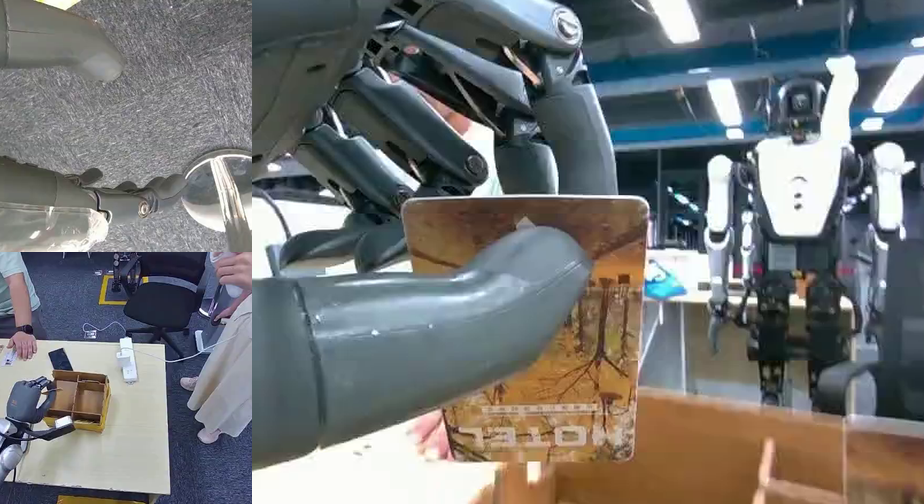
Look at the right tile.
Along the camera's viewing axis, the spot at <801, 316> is 1.92m out.
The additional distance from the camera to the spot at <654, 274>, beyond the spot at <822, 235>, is 0.94m.
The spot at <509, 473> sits 0.20m from the camera.
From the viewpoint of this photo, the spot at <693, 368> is 2.66m away.
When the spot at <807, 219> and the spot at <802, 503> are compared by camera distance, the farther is the spot at <807, 219>.
